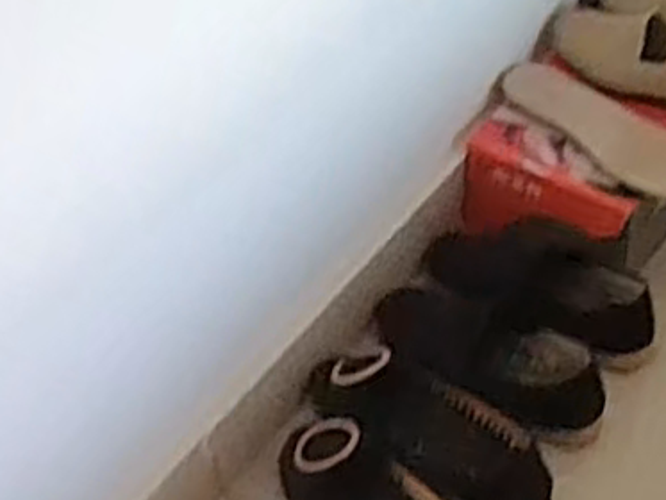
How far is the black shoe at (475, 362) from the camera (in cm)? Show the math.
Opposite edges: (376, 302), (602, 416)
Real size parallel to the image plane ≈ 23.5 cm
Size in pixels = √((602 − 376)² + (416 − 302)²) = 253 px
Focal length ≈ 1160 px
Distance from the camera = focal length × real size / size in pixels = 1160 × 23.5 / 253 = 107.7 cm
